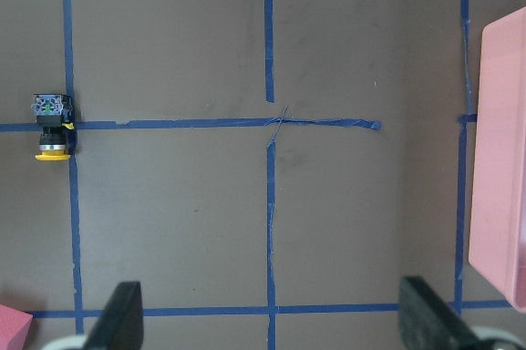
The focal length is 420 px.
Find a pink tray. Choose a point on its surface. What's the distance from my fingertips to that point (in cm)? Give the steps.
Where the fingertips would meet: at (267, 288), depth ≈ 16.0 cm
Pink tray: at (499, 219), depth ≈ 46.1 cm
Forward = object depth - fingertip depth = 46.1 - 16.0 = 30.1 cm
Right of the fingertips ≈ 27.6 cm
Down from the fingertips ≈ 3.3 cm
Total distance = sqrt(forward^2 + right^2 + down^2) = sqrt(30.1^2 + 27.6^2 + 3.3^2) = 41.0 cm
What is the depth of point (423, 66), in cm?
51.5
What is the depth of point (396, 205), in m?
0.524
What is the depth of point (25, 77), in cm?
51.5
